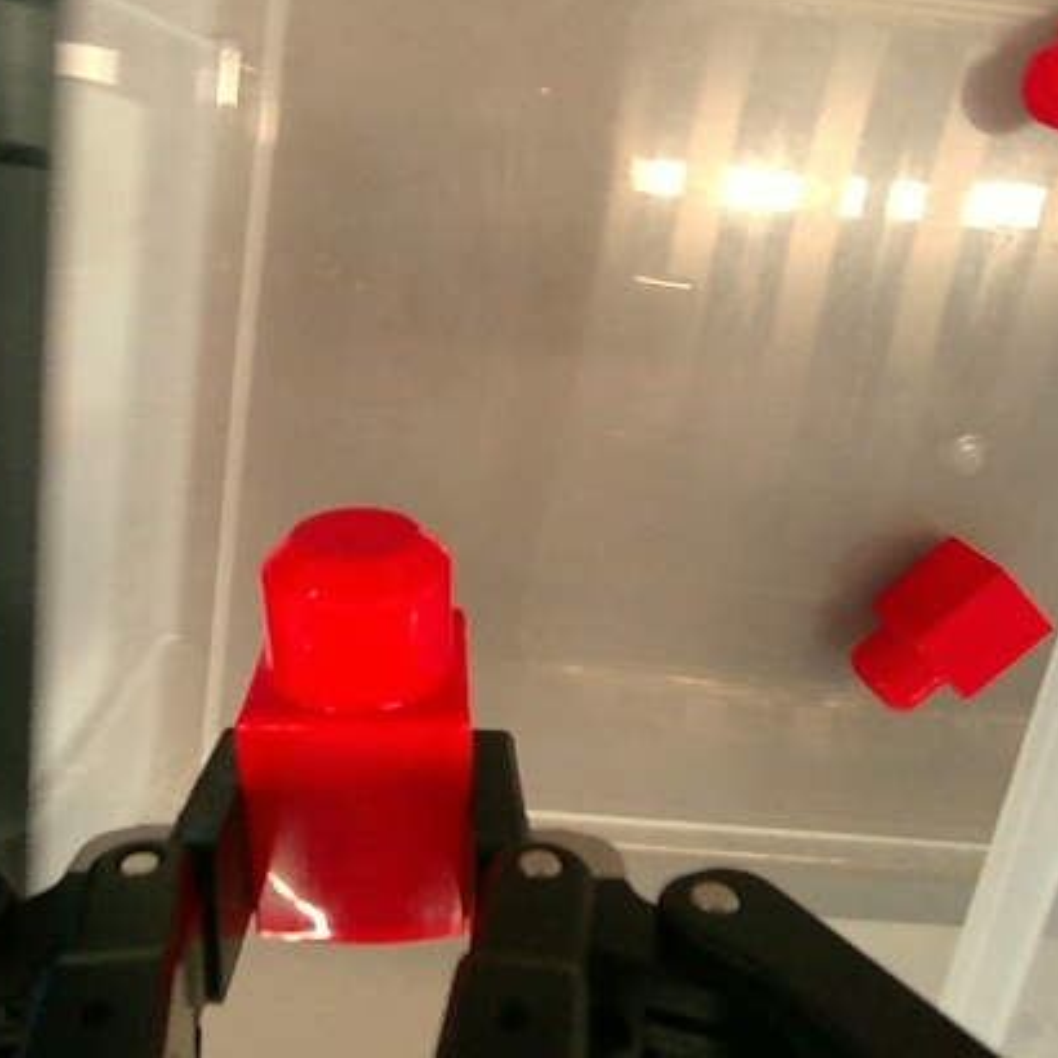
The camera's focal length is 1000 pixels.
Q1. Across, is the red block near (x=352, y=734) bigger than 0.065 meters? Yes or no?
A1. No

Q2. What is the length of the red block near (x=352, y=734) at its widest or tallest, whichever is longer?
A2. 0.058 meters

